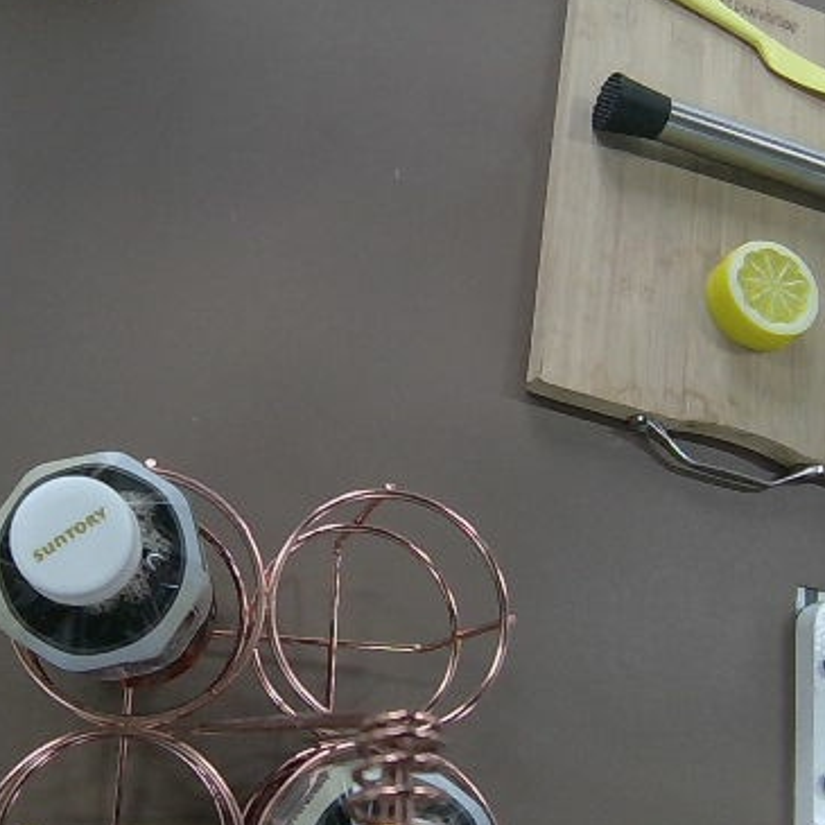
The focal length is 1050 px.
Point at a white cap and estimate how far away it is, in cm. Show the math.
Position in the image: (71, 530)
Endpoints: (45, 481), (104, 598)
Apparent size = sqrt((104 - 45)^2 + (598 - 481)^2) = 131 px
Actual size: about 3.7 cm
Depth = focal length * actual size / apparent size = 1050 * 3.7 / 131 = 29.7 cm
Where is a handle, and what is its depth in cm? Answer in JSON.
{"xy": [645, 423], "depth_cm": 56.3}
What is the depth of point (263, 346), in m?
0.533
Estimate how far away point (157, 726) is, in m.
0.459
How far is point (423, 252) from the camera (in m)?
0.574
